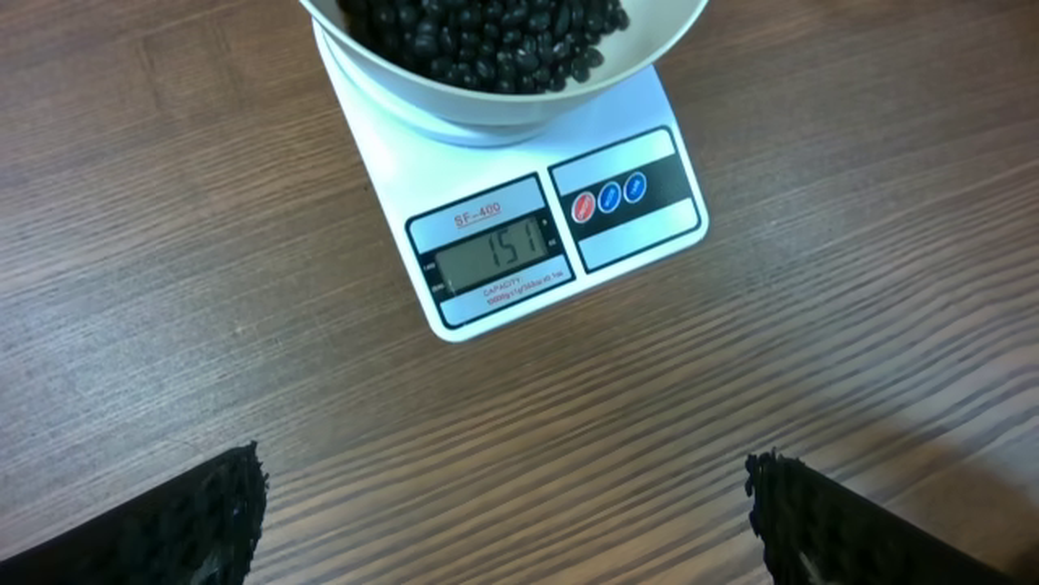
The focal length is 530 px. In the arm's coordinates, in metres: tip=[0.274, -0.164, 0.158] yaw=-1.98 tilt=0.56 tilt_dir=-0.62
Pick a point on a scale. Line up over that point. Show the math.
Scale: pixel (536, 226)
Spot straight below the gripper: (473, 393)
Gap right in the picture: about 0.028 m
Gap up in the picture: about 0.081 m
Picture right, in the arm's axes = (cos(yaw), sin(yaw)) = (cos(-1.98), sin(-1.98)) = (-0.398, -0.917)
Picture up, in the arm's axes = (-sin(yaw), cos(yaw)) = (0.917, -0.398)
Move = gap right * picture right + gap up * picture up = 0.028 * (-0.398, -0.917) + 0.081 * (0.917, -0.398) = (0.063, -0.058) m
Goal = tip + move = (0.274, -0.164) + (0.063, -0.058) = (0.337, -0.222) m
Length of the move = sqrt(0.063^2 + (-0.058)^2) = 0.086 m
Lined up to begin with (within 0.02 m)? 0.086 >= 0.02, so no
